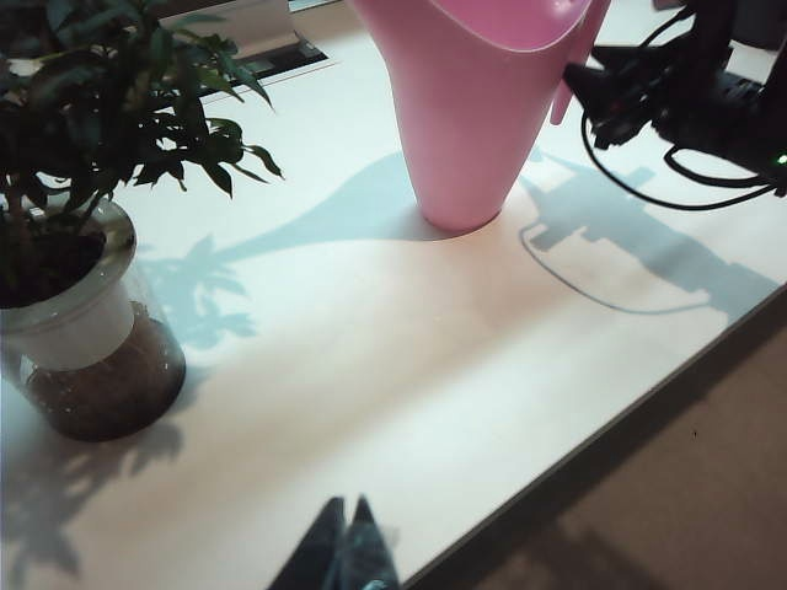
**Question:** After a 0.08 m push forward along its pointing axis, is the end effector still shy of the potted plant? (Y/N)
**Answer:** Y.

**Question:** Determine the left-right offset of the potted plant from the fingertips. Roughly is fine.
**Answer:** 0.17 m left.

